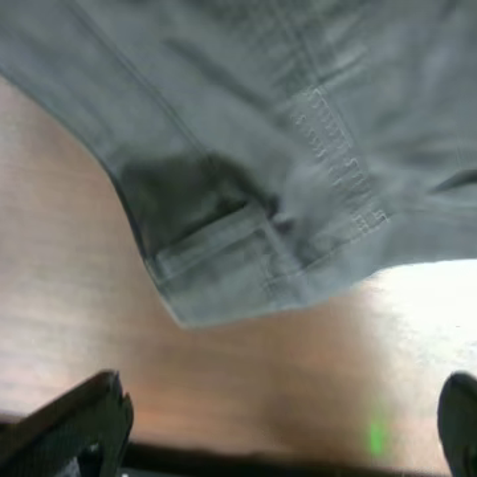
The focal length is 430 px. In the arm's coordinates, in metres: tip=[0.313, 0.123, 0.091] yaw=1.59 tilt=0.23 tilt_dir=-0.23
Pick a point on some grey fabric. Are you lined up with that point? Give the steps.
Grey fabric: at (334, 139)
Spot straight below the gripper: (297, 179)
Gap right in the image ≈ 0.013 m
Gap up in the image ≈ 0.017 m
Image right, in the arm's axes = (cos(yaw), sin(yaw)) = (cos(1.59), sin(1.59)) = (-0.019, 1.000)
Image up, in the arm's axes = (-sin(yaw), cos(yaw)) = (-1.000, -0.019)
Move = gap right * image right + gap up * image up = 0.013 * (-0.019, 1.000) + 0.017 * (-1.000, -0.019) = (-0.017, 0.013) m
Goal = tip + move = (0.313, 0.123) + (-0.017, 0.013) = (0.296, 0.136) m
Length of the move = sqrt((-0.017)^2 + 0.013^2) = 0.021 m
Lined up (within 0.02 m)? 0.021 >= 0.02, so no
